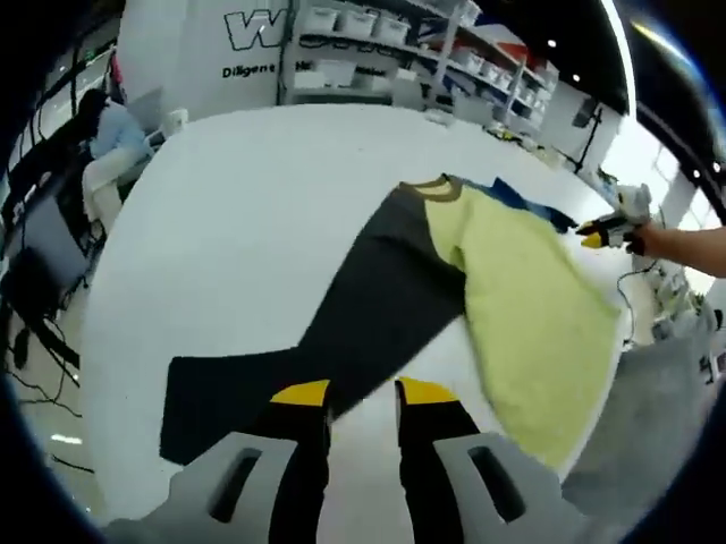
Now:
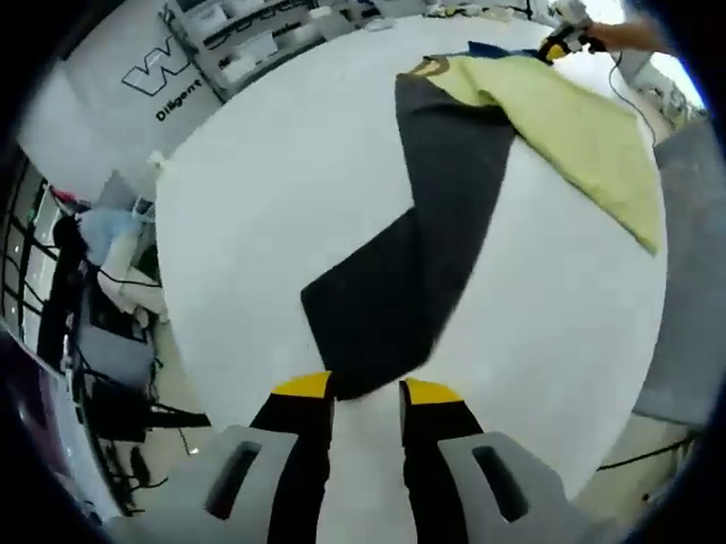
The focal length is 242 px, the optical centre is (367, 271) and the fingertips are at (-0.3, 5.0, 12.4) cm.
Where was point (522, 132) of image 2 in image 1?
[469, 314]
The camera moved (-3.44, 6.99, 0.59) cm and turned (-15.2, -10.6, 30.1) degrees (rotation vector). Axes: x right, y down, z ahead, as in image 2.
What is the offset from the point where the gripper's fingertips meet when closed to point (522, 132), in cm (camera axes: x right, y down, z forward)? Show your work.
In image 1: (469, 314)
Lens distortion: too large to triangulate
Depth by eye ≈ 18.1 cm
Right of the camera ≈ 16.1 cm
Down from the camera ≈ -14.5 cm
From the fingertips = (right, down, depth) − fingertips = (16.1, -14.5, 18.1) − (-0.3, 5.0, 12.4) = (16.4, -19.5, 5.7) cm
Between the fingers? no
